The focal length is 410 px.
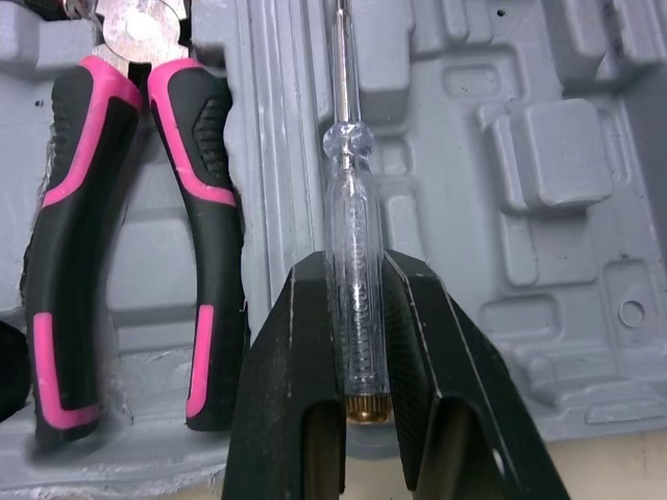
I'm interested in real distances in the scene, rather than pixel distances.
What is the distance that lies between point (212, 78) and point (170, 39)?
0.68 inches

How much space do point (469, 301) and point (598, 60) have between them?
0.082 m

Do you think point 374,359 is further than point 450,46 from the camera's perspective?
No

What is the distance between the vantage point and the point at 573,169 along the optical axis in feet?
0.359

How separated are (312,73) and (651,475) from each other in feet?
0.529

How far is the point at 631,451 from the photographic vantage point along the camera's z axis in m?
0.126

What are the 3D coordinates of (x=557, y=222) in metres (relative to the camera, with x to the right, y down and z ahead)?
(0.067, -0.008, 0.122)

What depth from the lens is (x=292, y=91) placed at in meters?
0.113

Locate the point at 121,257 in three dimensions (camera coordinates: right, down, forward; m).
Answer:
(-0.061, 0.002, 0.116)

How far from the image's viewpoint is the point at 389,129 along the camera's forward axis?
127mm

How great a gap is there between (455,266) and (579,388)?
47 millimetres

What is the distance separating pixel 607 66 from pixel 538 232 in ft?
0.186

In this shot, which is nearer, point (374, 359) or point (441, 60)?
point (374, 359)

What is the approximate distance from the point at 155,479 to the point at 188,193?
0.071m

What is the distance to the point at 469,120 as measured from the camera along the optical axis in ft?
0.420

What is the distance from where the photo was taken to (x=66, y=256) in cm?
10.2

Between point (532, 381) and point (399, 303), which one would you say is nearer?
point (399, 303)

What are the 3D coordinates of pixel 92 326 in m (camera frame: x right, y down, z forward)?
(-0.065, 0.021, 0.110)

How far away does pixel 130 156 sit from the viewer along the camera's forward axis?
0.121 meters

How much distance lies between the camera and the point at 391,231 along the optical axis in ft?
0.393

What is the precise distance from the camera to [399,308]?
78 mm
